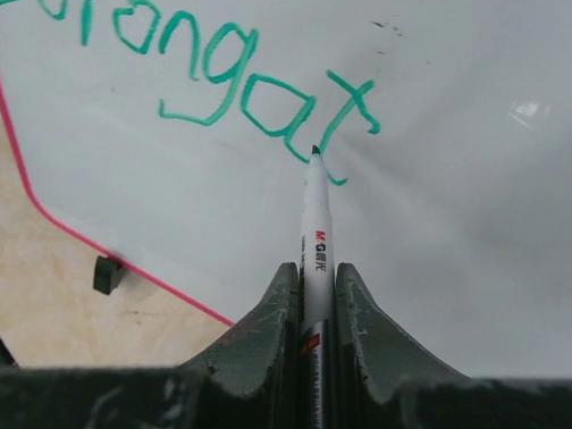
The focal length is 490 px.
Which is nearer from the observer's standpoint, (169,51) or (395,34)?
(395,34)

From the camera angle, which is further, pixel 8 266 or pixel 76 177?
pixel 8 266

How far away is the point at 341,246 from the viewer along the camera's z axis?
23.3 centimetres

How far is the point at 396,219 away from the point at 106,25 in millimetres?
152

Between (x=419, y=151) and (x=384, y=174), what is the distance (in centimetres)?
2.0

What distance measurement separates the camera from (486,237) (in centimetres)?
18.2

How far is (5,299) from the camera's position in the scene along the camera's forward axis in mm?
392

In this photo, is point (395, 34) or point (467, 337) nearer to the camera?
point (395, 34)

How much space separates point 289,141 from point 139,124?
0.288 feet

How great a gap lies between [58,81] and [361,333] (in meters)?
0.24

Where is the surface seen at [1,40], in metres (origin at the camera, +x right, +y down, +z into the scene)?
(-0.144, -0.089, 0.264)

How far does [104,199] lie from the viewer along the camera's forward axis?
318 millimetres

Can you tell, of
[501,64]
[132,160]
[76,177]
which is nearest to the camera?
[501,64]

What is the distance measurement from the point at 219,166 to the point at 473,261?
0.13 m

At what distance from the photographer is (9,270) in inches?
15.47

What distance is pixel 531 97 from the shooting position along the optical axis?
14.3 centimetres

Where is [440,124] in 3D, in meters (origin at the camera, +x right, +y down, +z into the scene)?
(0.054, -0.031, 0.166)

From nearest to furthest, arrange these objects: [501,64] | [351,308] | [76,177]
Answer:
[351,308] < [501,64] < [76,177]

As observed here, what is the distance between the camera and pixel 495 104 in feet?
0.49

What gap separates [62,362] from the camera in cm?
38.2

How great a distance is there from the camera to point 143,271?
36.0 centimetres

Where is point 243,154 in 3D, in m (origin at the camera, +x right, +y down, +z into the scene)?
(-0.019, -0.028, 0.229)

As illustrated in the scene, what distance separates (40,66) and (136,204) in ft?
0.29
